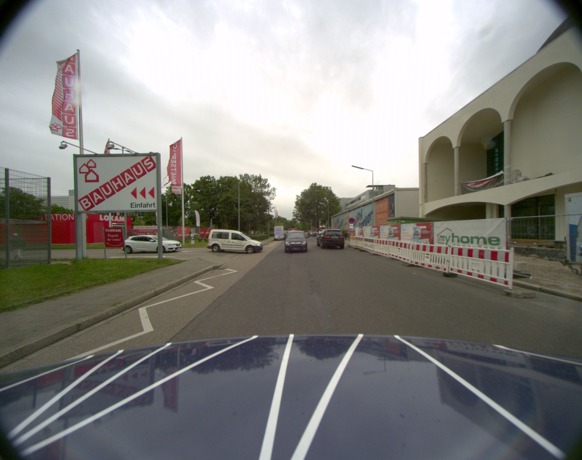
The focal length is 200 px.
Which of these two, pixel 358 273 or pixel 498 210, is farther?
pixel 498 210

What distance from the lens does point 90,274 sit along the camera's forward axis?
757cm

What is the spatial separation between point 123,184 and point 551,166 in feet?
81.0

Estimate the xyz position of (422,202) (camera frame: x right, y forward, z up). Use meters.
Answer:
(14.33, 22.41, 3.24)

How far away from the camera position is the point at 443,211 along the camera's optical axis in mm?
22311

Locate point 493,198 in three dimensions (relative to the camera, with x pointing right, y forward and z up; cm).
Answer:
(1446, 1464, 241)

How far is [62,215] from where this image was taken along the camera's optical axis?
23332mm

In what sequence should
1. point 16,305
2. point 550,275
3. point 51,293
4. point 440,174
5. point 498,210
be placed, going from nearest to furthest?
point 16,305
point 51,293
point 550,275
point 498,210
point 440,174

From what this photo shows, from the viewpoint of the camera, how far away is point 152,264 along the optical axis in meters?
9.89

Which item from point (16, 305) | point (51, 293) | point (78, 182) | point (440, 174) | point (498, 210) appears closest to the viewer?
point (16, 305)

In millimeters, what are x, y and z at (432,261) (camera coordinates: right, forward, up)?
(5381, 7855, -1119)

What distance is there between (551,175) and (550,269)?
8836 mm

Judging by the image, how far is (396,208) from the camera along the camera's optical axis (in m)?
28.2

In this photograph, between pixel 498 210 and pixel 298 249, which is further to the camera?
pixel 498 210

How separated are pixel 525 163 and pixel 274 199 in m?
54.3

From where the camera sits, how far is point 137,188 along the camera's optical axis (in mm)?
10186

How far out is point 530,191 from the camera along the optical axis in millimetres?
12365

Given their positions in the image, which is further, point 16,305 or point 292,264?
point 292,264

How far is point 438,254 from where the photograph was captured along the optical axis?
296 inches

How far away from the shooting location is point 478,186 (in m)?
16.0

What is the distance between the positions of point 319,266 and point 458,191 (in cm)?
1658

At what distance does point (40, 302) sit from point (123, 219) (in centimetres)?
2883

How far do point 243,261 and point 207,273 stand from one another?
3630mm
